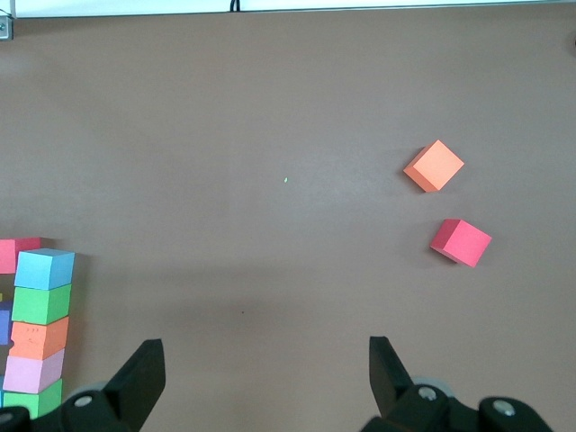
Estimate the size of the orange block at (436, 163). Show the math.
True span ~ 7.4 cm
Edges: (418, 183), (449, 150)
Span in the image = sqrt((449 - 418)**2 + (183 - 150)**2) = 45 px
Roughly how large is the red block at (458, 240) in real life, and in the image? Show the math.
True span ~ 7.9 cm
Edges: (440, 229), (481, 254)
Span in the image = sqrt((481 - 440)**2 + (254 - 229)**2) = 48 px
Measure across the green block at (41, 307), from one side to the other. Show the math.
True span ~ 5.8 cm
Edges: (40, 289), (42, 324)
Span in the image = sqrt((42 - 40)**2 + (324 - 289)**2) = 35 px
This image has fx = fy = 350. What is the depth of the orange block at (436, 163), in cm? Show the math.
Distance = focal length * true span / span in the image = 350 * 7.4 / 45 = 57.6 cm
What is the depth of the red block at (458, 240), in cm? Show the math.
Distance = focal length * true span / span in the image = 350 * 7.9 / 48 = 57.6 cm
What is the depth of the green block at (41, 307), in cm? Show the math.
Distance = focal length * true span / span in the image = 350 * 5.8 / 35 = 58.0 cm
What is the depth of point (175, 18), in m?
0.64
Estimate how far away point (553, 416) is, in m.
0.64
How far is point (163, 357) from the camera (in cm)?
15.4
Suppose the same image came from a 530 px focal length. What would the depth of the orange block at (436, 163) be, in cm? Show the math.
Distance = focal length * true span / span in the image = 530 * 7.4 / 45 = 87.2 cm
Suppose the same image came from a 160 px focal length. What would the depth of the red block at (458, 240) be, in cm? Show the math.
Distance = focal length * true span / span in the image = 160 * 7.9 / 48 = 26.3 cm
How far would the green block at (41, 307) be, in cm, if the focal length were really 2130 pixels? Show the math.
Distance = focal length * true span / span in the image = 2130 * 5.8 / 35 = 353.0 cm
